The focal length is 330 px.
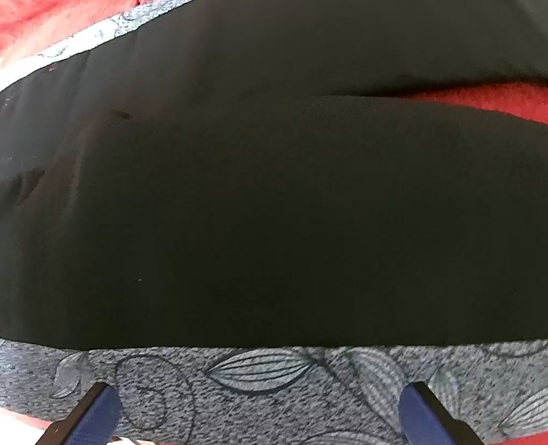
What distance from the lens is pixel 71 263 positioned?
0.543 ft

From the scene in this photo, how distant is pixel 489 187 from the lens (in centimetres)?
12.4

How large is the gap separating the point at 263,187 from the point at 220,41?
143mm

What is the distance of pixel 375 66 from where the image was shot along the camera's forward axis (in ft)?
0.550

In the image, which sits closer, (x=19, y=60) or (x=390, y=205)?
(x=390, y=205)

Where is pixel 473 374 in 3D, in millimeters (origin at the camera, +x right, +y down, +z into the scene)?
(94, 65, 121)

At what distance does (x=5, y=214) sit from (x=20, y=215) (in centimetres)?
2.6

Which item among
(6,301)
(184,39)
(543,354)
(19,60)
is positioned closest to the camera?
(543,354)

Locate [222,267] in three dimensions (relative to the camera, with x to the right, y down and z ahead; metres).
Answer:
(-0.023, 0.020, 0.147)

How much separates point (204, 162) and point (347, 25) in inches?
5.24

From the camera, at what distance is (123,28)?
25.1 cm

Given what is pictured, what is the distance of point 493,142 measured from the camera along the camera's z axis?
0.126m

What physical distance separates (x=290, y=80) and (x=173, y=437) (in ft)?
0.690

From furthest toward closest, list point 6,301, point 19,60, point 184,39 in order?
point 19,60 > point 184,39 > point 6,301

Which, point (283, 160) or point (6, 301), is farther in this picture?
point (6, 301)

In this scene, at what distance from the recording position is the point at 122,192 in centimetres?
15.3

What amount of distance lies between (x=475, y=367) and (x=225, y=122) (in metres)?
0.155

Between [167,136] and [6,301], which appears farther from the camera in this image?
[6,301]

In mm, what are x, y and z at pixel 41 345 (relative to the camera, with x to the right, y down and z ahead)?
(-151, 72, 166)

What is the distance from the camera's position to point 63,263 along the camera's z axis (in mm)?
167

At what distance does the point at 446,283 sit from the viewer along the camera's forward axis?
0.127 m

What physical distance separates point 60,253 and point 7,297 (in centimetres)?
6.7

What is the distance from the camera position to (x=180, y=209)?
0.148m
